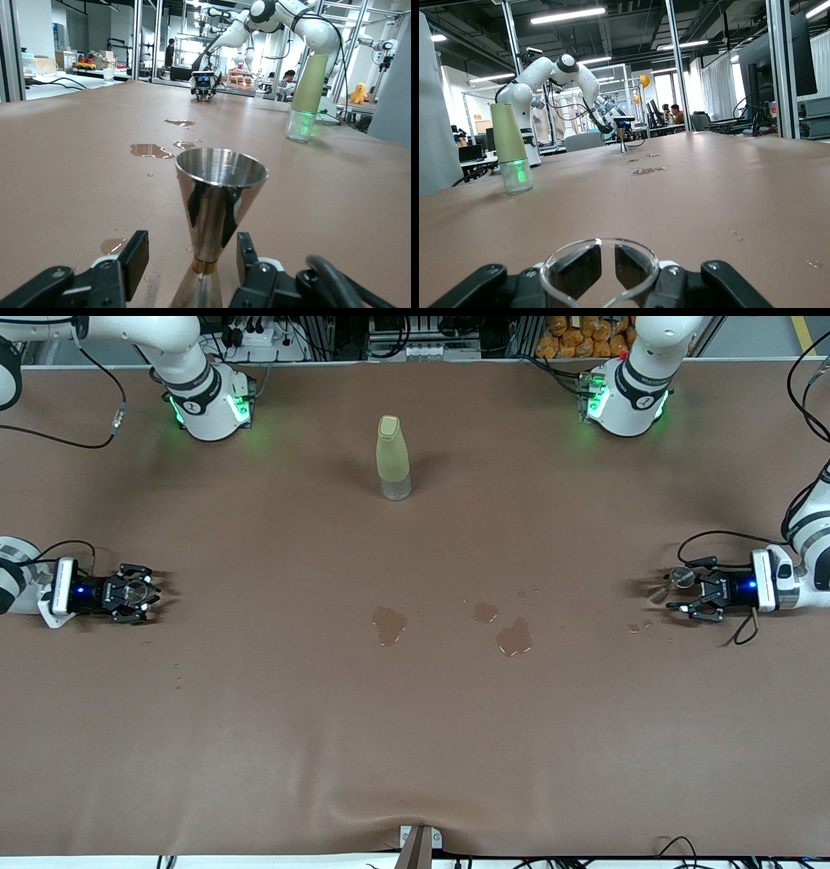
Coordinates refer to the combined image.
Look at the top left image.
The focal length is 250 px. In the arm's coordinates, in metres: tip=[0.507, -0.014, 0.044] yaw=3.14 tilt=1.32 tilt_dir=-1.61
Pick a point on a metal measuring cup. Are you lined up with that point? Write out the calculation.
Metal measuring cup: pixel (220, 200)
Spot straight below the gripper: (191, 250)
Gap right in the image ≈ 0.009 m
Gap up in the image ≈ -0.034 m (as if seen from straight overhead; perspective puts the point's pixel above the landing spot)
Image right, in the arm's axes = (cos(yaw), sin(yaw)) = (cos(3.14), sin(3.14)) = (-1.000, 0.002)
Image up, in the arm's axes = (-sin(yaw), cos(yaw)) = (-0.002, -1.000)
Move = gap right * image right + gap up * image up = 0.009 * (-1.000, 0.002) + (-0.034) * (-0.002, -1.000) = (-0.009, 0.034) m
New position = tip + move = (0.507, -0.014) + (-0.009, 0.034) = (0.498, 0.020) m
Length of the move = sqrt((-0.009)^2 + 0.034^2) = 0.035 m
Lined up (within 0.02 m)? 0.035 >= 0.02, so no
